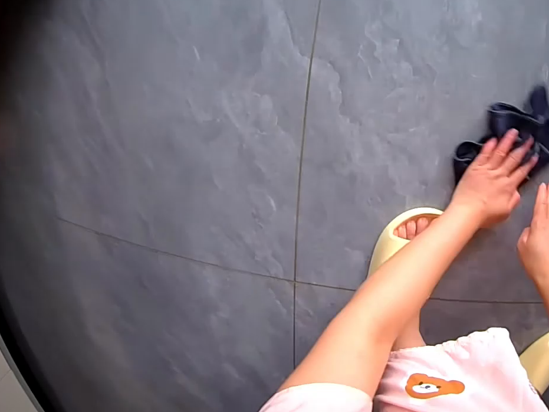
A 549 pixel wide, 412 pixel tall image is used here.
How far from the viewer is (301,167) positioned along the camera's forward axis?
554 millimetres

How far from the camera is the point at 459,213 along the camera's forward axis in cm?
42.2

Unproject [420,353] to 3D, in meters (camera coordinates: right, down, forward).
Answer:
(0.149, 0.166, 0.353)

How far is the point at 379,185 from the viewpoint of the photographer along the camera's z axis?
1.727 ft

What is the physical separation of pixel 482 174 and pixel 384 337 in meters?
0.278

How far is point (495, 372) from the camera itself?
0.846ft

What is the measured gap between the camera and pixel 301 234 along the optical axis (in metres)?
0.594

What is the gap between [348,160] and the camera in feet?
1.738

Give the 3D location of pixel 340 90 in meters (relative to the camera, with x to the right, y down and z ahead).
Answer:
(0.091, -0.165, 0.494)

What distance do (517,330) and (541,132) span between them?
386 millimetres

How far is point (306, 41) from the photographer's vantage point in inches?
19.12

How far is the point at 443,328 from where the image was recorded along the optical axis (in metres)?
0.585

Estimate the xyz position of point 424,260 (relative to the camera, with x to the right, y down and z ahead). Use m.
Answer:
(0.159, 0.061, 0.367)

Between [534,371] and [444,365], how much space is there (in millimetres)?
404

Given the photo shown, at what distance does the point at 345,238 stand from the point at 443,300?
21.1 centimetres

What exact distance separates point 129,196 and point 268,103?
342 mm

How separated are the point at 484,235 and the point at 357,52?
0.351m

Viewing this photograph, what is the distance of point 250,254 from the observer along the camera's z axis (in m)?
0.636
